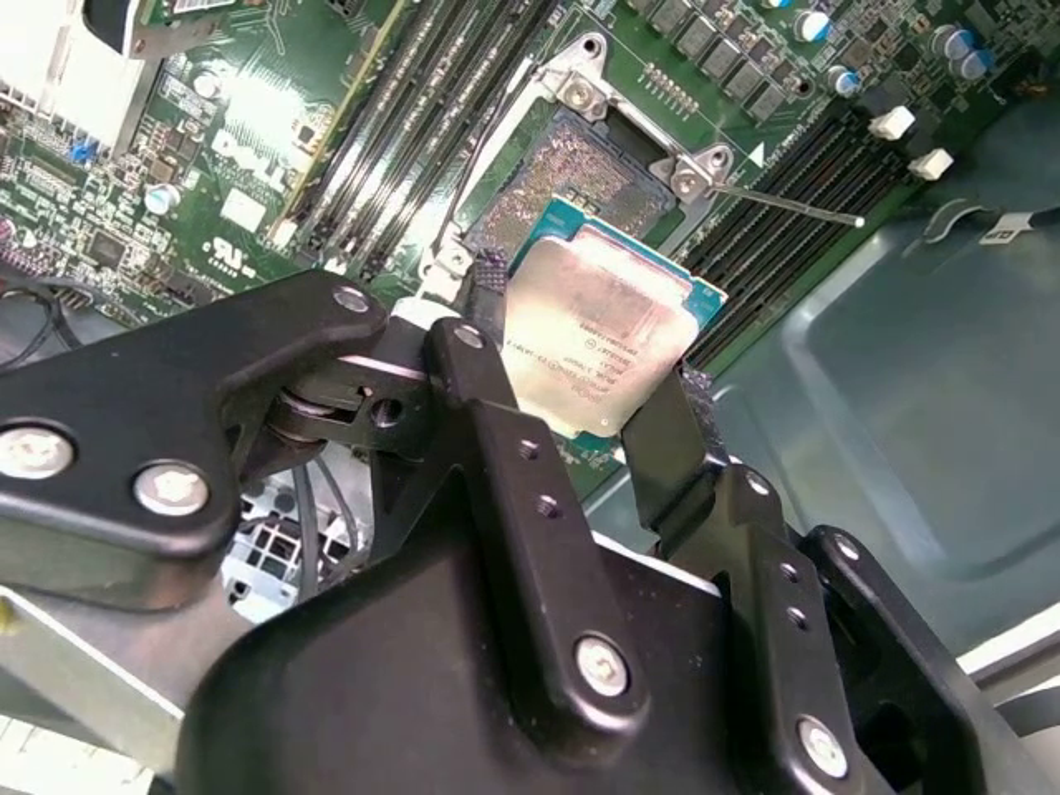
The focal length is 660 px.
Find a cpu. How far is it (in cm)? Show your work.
Position in the image: (607, 323)
Endpoints: (506, 282), (663, 375)
Size in pixels = √((663 - 506)² + (375 - 282)²) = 182 px
Real size ≈ 4.2 cm
Distance = focal length × real size / size in pixels = 660 × 4.2 / 182 = 15.2 cm
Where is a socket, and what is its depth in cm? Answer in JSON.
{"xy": [582, 183], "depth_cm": 22.5}
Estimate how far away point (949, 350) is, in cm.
18.7
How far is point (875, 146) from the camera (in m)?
0.205
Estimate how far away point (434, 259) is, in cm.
23.9
